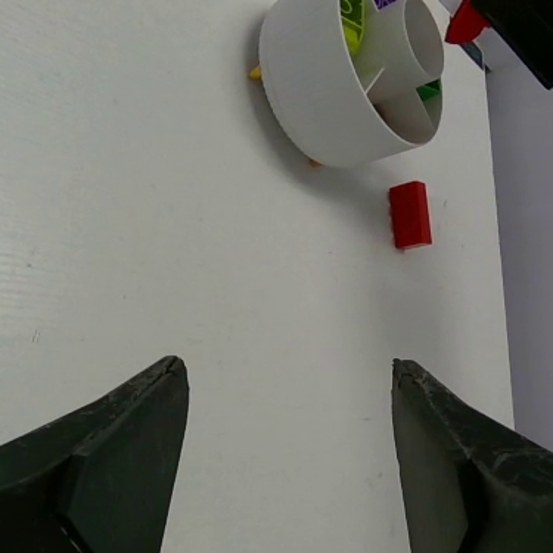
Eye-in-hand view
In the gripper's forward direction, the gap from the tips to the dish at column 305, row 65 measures 12.0 in.
